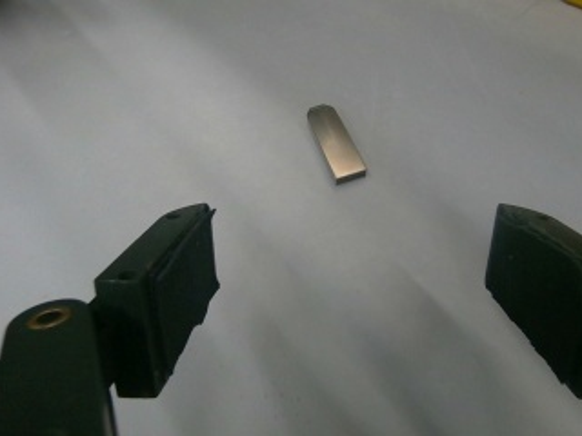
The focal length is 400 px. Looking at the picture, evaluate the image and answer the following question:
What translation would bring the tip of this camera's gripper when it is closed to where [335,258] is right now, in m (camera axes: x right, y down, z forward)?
(-0.002, 0.007, 0.017)

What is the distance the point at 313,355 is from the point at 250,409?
0.073 feet

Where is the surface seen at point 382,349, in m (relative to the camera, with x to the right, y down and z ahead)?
(0.026, 0.038, 0.111)

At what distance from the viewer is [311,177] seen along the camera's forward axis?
0.483ft

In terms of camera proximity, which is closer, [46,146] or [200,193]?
[200,193]

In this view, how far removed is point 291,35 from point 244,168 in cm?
8.4

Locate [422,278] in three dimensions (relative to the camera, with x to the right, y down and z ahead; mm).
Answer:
(41, 19, 121)

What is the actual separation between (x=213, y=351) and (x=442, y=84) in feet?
0.455

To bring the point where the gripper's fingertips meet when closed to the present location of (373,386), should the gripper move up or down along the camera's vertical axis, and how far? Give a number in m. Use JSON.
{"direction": "down", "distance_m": 0.040}

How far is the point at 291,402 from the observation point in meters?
0.107

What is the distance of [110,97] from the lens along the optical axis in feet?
0.606

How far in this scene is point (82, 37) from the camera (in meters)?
0.213

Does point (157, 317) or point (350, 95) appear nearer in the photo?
point (157, 317)

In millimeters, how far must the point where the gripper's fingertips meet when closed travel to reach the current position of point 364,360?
34

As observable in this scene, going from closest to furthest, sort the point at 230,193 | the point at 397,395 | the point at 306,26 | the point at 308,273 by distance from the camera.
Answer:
the point at 397,395
the point at 308,273
the point at 230,193
the point at 306,26

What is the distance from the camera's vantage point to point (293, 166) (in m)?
0.151

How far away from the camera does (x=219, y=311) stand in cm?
12.4

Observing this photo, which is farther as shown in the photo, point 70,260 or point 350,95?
point 350,95

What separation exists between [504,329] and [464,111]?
0.089 meters

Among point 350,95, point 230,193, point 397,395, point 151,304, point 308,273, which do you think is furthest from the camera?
point 350,95

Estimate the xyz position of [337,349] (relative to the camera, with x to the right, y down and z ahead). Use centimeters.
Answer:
(1.4, 3.8, 11.3)

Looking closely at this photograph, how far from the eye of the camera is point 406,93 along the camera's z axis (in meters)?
0.164

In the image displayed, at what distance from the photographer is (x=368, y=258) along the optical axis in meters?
0.127

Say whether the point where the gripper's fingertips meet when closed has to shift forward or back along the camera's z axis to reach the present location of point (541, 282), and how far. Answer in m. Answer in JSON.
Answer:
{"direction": "back", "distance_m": 0.037}

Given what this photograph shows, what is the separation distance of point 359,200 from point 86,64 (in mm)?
154

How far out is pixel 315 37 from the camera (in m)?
0.192

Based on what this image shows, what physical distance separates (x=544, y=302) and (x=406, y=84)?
0.392ft
